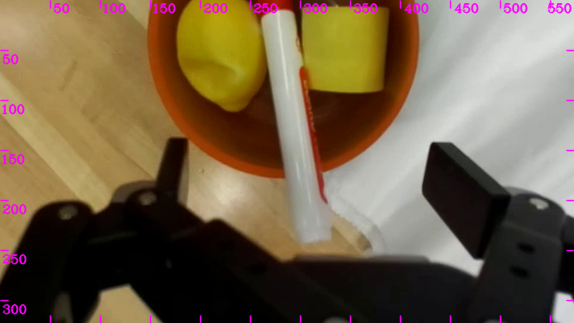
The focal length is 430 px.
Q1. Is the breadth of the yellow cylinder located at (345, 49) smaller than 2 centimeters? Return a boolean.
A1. False

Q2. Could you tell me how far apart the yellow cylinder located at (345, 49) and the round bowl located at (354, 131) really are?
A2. Approximately 4.6 centimeters

